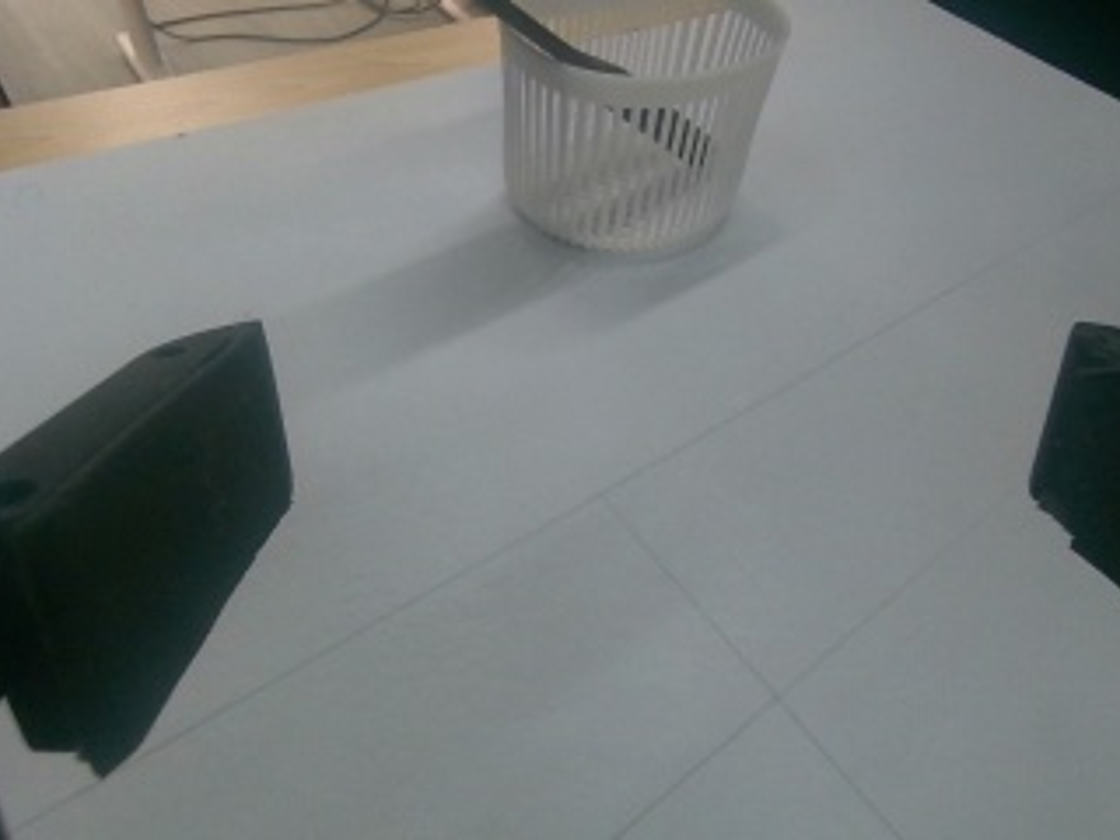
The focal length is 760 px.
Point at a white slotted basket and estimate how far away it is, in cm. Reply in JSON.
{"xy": [642, 134], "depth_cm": 31.5}
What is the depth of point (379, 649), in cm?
23.1
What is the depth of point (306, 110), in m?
0.423
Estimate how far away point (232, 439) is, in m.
0.077
